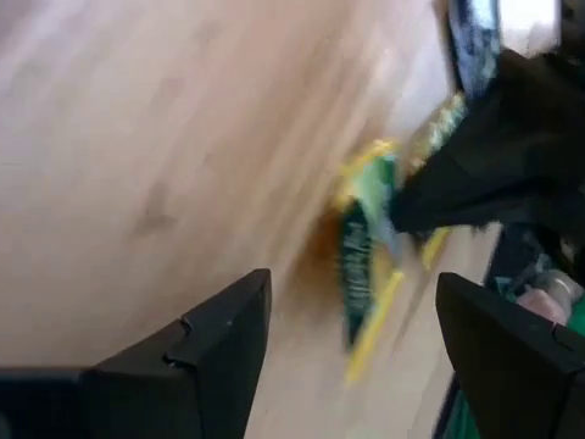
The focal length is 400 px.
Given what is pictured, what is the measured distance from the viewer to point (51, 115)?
0.071 metres

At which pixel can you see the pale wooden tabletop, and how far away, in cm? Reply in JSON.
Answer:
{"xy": [117, 159], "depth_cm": 8.1}

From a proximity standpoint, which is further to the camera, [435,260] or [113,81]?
[435,260]

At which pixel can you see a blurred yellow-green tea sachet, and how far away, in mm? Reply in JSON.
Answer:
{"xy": [360, 249], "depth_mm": 148}

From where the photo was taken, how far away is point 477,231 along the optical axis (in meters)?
0.266

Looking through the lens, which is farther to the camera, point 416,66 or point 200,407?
point 416,66

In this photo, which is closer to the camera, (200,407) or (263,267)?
(200,407)

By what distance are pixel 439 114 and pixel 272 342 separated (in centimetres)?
13.5

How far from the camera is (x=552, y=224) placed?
165 mm

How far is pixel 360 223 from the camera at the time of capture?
0.146m

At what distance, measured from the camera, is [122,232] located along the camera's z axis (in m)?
0.084

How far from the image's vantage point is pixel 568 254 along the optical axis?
0.668 feet

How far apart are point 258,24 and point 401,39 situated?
74mm

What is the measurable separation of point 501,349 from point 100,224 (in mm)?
82

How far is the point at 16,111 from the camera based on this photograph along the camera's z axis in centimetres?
6.8

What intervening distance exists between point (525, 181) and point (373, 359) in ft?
0.336

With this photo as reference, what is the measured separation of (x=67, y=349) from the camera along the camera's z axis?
80 mm

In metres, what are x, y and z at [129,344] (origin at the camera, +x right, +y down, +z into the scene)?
(-0.035, 0.027, 0.089)

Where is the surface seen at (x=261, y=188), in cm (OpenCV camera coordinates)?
(-0.8, -0.9, 11.0)
